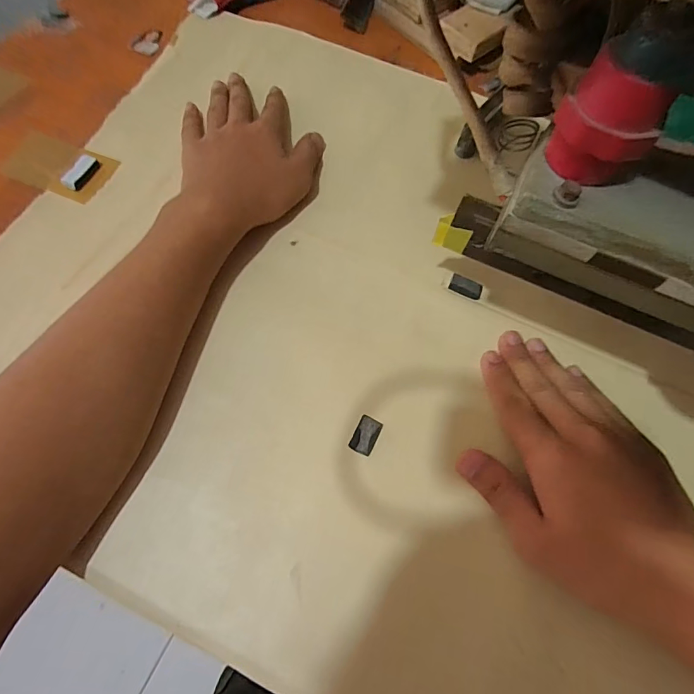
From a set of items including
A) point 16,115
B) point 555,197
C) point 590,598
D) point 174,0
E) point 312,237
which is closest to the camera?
point 555,197

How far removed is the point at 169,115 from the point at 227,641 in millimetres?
392

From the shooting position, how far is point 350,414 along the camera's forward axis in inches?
10.90

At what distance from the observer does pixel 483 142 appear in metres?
0.221

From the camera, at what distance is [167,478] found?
0.849ft

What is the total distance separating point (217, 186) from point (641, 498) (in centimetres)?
30.3

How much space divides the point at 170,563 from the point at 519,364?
243 mm

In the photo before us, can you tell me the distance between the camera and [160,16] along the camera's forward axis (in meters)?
0.460

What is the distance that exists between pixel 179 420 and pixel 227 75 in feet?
1.064

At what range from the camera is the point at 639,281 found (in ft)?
0.642

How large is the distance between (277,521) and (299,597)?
41 mm

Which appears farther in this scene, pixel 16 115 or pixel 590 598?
pixel 16 115

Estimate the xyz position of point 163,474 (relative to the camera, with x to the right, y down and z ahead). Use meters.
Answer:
(-0.110, 0.077, 0.259)

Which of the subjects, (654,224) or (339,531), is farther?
(339,531)

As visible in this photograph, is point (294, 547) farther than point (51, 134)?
No

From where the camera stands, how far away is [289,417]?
0.276m

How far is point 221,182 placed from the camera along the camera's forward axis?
0.950 ft

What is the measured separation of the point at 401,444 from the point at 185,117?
12.71 inches

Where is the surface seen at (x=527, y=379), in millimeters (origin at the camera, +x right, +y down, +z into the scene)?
(115, 21, 275)

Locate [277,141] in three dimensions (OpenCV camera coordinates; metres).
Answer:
(-0.053, -0.157, 0.331)

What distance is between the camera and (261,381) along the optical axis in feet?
0.935

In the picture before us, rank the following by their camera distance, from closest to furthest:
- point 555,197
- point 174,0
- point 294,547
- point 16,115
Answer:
point 555,197 → point 294,547 → point 16,115 → point 174,0

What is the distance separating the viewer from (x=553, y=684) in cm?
23.1
